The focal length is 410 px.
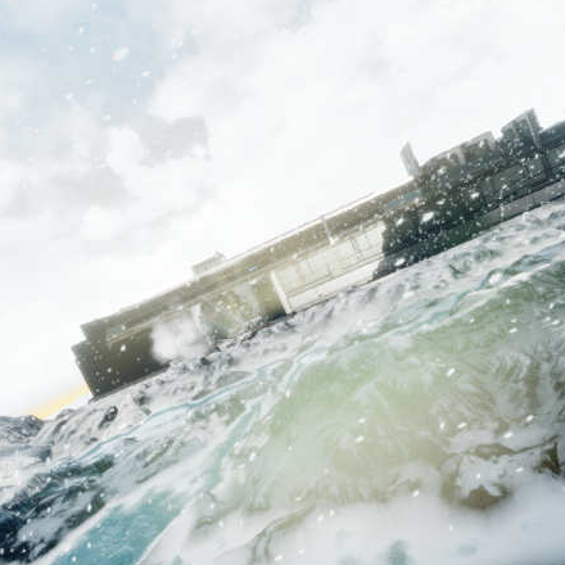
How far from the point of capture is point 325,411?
28.0ft

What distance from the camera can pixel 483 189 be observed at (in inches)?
880

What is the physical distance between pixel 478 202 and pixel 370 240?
6103 millimetres

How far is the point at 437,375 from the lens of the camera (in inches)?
284

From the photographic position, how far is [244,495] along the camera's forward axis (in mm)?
7835

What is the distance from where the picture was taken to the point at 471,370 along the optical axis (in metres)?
7.37

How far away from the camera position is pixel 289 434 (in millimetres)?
8780

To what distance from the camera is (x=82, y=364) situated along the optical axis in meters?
26.6

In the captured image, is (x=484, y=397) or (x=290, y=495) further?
(x=290, y=495)

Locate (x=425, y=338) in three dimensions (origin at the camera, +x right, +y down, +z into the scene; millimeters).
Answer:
(3086, 1225, 8673)

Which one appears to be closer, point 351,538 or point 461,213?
point 351,538

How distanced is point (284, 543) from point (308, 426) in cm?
272

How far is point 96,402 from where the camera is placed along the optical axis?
25047 millimetres

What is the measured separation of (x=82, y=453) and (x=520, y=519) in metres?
18.0

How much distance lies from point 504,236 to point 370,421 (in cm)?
1541

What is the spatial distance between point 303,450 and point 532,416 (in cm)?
414

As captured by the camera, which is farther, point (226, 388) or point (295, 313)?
point (295, 313)

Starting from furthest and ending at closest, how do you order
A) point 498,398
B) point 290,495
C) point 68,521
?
1. point 68,521
2. point 290,495
3. point 498,398

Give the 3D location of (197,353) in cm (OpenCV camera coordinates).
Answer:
(-514, 439, 2478)

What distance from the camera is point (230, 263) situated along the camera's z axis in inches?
1088

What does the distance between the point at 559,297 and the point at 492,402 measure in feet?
9.58

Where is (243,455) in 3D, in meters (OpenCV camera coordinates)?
(-0.93, 4.15, 9.57)

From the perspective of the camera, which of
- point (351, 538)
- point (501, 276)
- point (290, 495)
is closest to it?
point (351, 538)
